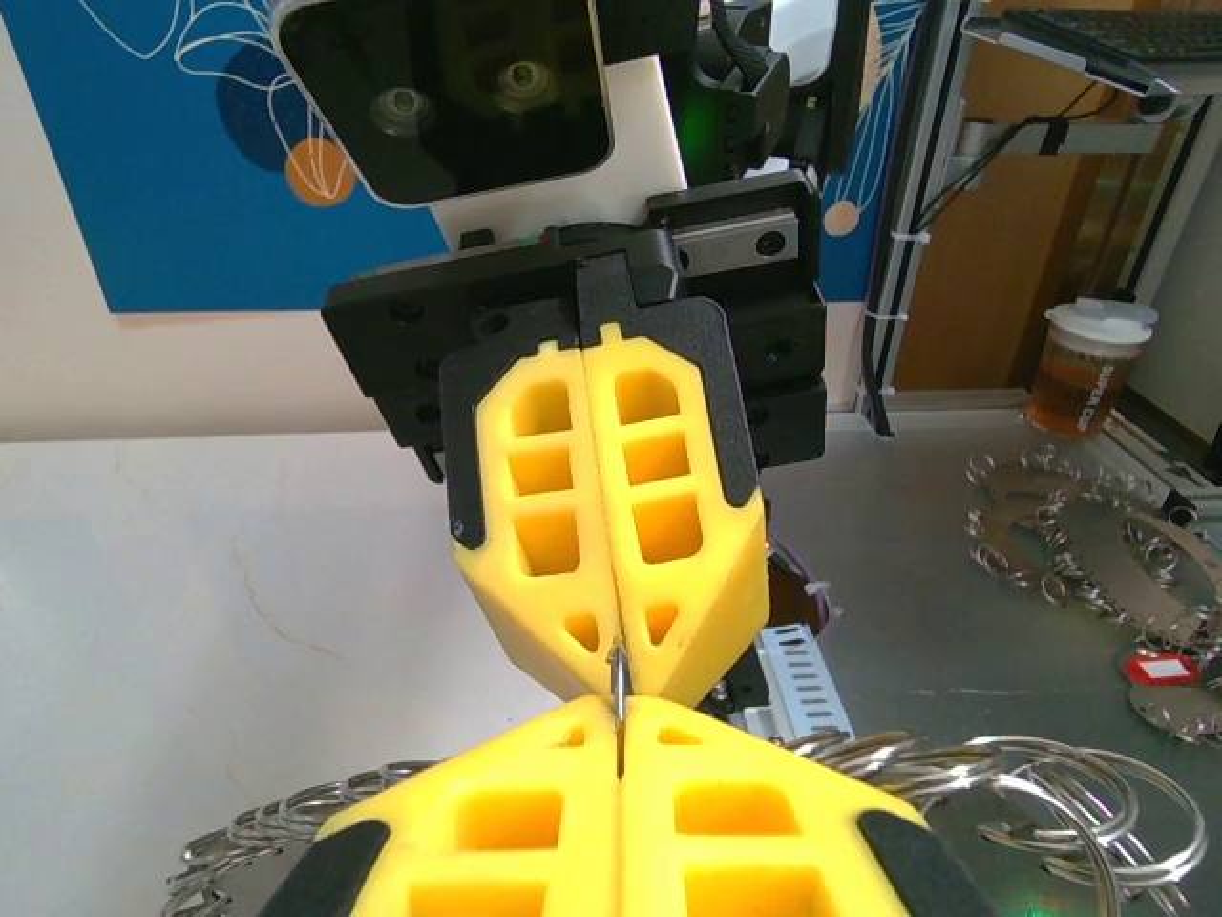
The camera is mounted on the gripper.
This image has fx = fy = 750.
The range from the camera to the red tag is 20.8 inches.
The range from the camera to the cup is 29.2 inches.
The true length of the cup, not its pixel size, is 5.7 inches.
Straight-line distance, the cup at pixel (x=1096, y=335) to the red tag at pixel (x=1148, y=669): 14.2 inches.
